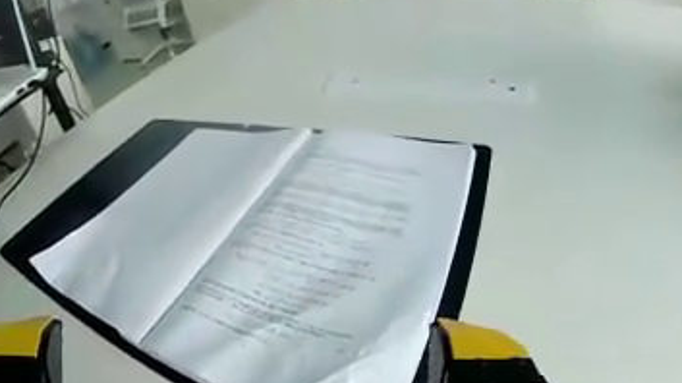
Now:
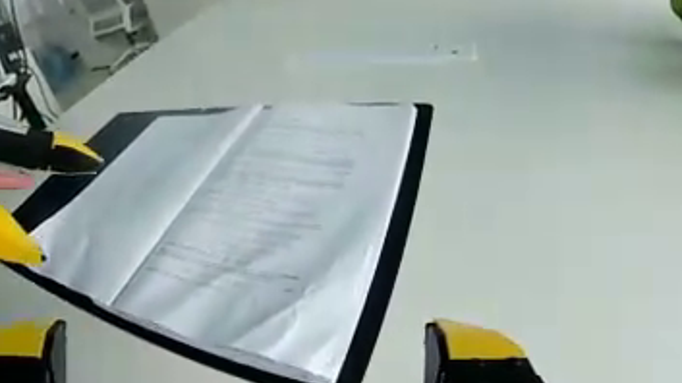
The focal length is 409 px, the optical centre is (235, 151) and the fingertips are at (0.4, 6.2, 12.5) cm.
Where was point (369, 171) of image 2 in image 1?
[427, 219]
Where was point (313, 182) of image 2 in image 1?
[367, 226]
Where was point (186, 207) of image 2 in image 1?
[227, 240]
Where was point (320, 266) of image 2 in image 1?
[374, 326]
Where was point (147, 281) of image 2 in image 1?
[183, 321]
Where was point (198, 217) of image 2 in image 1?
[240, 253]
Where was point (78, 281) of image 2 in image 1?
[104, 309]
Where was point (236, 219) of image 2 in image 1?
[282, 260]
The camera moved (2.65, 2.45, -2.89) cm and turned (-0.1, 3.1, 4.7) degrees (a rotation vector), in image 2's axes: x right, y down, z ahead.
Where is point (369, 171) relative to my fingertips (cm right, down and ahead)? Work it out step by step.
Same point in image 1: (427, 219)
Lens distortion: too large to triangulate
Estimated depth ≈ 33.6 cm
Right of the camera ≈ 11.5 cm
Down from the camera ≈ 1.7 cm
From the fingertips = (right, down, depth) - fingertips = (11.5, 1.7, 33.6) - (0.4, 6.2, 12.5) = (11.1, -4.5, 21.1) cm
Between the fingers? no
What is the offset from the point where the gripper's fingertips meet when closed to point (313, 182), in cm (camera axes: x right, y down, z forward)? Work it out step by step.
Same point in image 1: (367, 226)
Lens distortion: too large to triangulate
Estimated depth ≈ 34.5 cm
Right of the camera = (x - centre x) · depth / focal length = (313 - 235) · 34.5 / 409 = 6.6 cm
Down from the camera = (y - centre y) · depth / focal length = (182 - 151) · 34.5 / 409 = 2.6 cm
From the fingertips = (right, down, depth) - fingertips = (6.6, 2.6, 34.5) - (0.4, 6.2, 12.5) = (6.2, -3.6, 22.0) cm
Between the fingers? no
